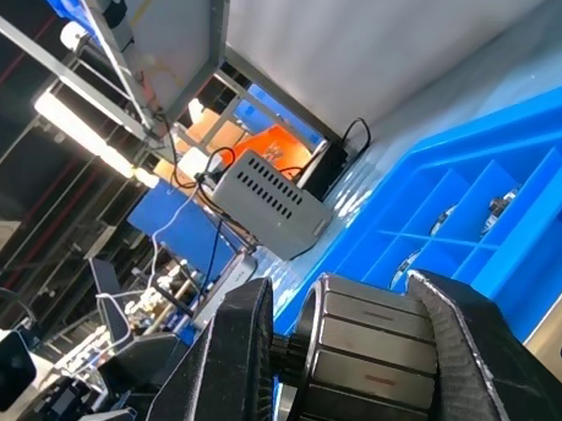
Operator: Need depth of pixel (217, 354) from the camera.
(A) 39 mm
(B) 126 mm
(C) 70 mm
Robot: C
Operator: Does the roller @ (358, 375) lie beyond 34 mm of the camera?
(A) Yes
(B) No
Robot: A
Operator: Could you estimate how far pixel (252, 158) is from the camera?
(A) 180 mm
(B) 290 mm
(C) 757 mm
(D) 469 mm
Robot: C
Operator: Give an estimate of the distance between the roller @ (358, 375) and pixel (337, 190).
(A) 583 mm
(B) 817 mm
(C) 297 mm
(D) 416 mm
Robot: B
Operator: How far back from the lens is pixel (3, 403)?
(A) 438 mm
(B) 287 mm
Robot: B
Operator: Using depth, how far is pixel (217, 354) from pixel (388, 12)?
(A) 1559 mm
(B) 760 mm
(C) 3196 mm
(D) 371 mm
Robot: B
